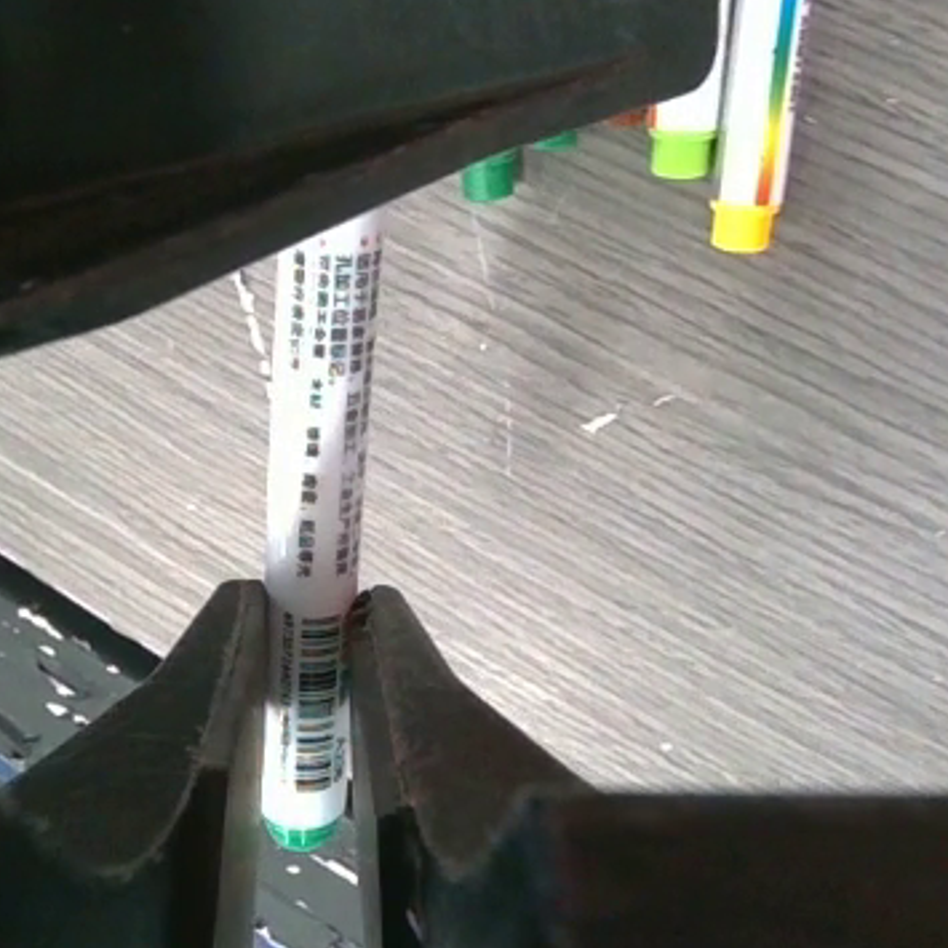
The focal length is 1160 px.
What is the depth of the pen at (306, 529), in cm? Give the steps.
Real span ≈ 1.0 cm
Edge pixels: (269, 527), (359, 532)
Span in pixels = √((359 − 269)² + (532 − 527)²) = 90 px
Distance from the camera = focal length × real span / span in pixels = 1160 × 1.0 / 90 = 12.9 cm
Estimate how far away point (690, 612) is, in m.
0.222
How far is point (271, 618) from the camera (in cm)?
13.8
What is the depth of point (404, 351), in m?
0.226
